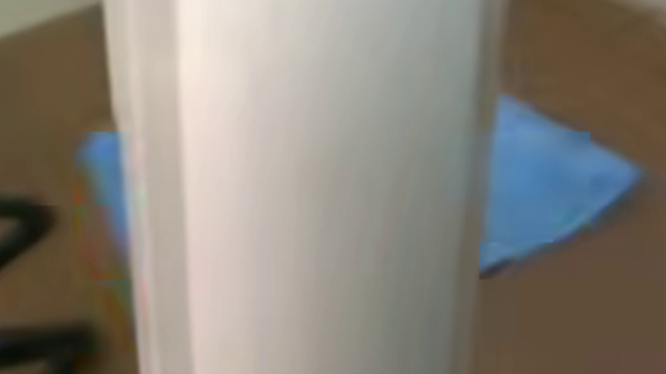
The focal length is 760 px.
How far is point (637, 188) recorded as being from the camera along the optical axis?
1.662 feet

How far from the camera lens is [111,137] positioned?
60.6 cm

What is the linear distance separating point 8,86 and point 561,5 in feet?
1.67

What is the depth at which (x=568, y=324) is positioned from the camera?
434 mm

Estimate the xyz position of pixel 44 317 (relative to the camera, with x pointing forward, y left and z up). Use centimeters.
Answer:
(47.5, 18.5, -8.4)

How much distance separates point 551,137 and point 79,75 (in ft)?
1.38

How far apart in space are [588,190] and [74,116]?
1.368ft

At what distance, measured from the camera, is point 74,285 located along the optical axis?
49.3 cm

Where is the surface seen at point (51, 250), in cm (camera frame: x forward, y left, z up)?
(51.9, 19.7, -4.4)

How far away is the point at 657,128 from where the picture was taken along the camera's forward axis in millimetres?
547

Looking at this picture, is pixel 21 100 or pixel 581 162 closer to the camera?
pixel 581 162

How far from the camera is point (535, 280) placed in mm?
458

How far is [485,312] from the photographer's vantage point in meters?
0.45

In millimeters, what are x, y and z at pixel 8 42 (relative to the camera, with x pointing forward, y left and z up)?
(746, 330, 146)

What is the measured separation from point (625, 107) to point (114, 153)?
391 mm

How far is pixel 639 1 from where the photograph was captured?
672 millimetres

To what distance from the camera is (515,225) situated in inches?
19.24

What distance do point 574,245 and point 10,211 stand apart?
330 millimetres

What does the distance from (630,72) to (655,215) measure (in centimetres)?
15.7
